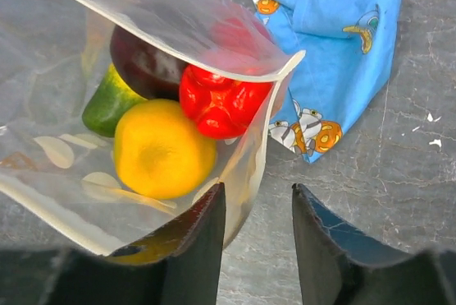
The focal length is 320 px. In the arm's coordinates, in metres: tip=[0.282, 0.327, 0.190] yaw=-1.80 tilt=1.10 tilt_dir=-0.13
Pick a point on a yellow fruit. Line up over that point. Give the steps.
Yellow fruit: pixel (162, 156)
Spot straight below the gripper: (294, 203)
Offset right in the image ≈ -0.078 m
Offset up in the image ≈ 0.028 m
Image right, in the arm's axes = (cos(yaw), sin(yaw)) = (cos(-1.80), sin(-1.80)) = (-0.227, -0.974)
Image up, in the arm's axes = (-sin(yaw), cos(yaw)) = (0.974, -0.227)
Move = offset right * image right + offset up * image up = -0.078 * (-0.227, -0.974) + 0.028 * (0.974, -0.227) = (0.045, 0.070) m
Goal = tip + move = (0.282, 0.327) + (0.045, 0.070) = (0.327, 0.397) m
Length of the move = sqrt(0.045^2 + 0.070^2) = 0.083 m
Lined up before moving (within 0.02 m)? 0.083 >= 0.02, so no
